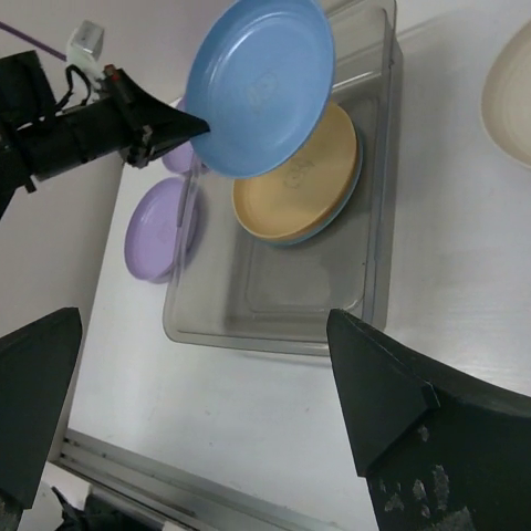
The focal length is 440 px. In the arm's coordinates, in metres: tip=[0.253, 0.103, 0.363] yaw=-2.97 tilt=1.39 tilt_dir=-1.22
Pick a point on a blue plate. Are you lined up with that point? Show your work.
Blue plate: pixel (261, 76)
Where the gripper would land if lowered vertically: (500, 409)
Gap right in the image: about -0.105 m
Gap up in the image: about 0.346 m
Image right, in the arm's axes = (cos(yaw), sin(yaw)) = (cos(-2.97), sin(-2.97)) = (-0.985, -0.171)
Image up, in the arm's axes = (-sin(yaw), cos(yaw)) = (0.171, -0.985)
Move = gap right * image right + gap up * image up = -0.105 * (-0.985, -0.171) + 0.346 * (0.171, -0.985) = (0.163, -0.323) m
Target = tip + move = (0.253, 0.103) + (0.163, -0.323) = (0.416, -0.220) m
Length of the move = sqrt(0.163^2 + (-0.323)^2) = 0.362 m
Lined up (within 0.02 m)? 0.362 >= 0.02, so no
